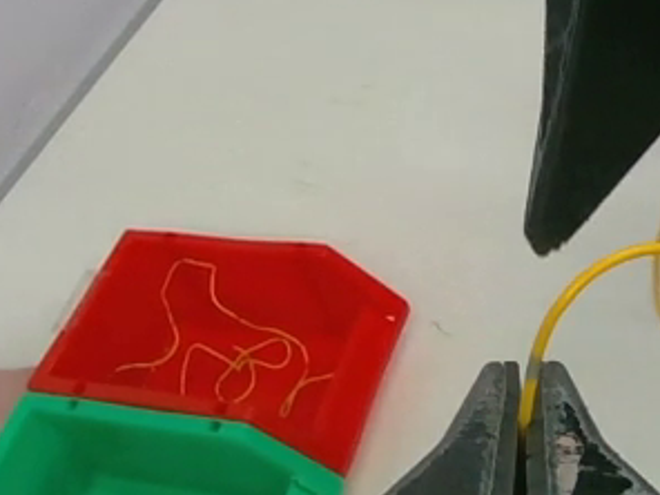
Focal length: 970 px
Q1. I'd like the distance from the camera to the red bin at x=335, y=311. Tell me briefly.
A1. Depth: 61.4 cm.

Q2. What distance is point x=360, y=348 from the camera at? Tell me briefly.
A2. 57.3 cm or so.

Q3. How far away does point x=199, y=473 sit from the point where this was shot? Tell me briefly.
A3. Roughly 56.7 cm from the viewpoint.

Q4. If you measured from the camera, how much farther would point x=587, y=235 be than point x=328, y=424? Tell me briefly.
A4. About 8.4 cm.

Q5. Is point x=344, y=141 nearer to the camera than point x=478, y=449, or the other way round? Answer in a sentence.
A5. That would be point x=478, y=449.

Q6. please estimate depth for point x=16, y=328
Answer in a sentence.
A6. It's roughly 73.1 cm from the lens.

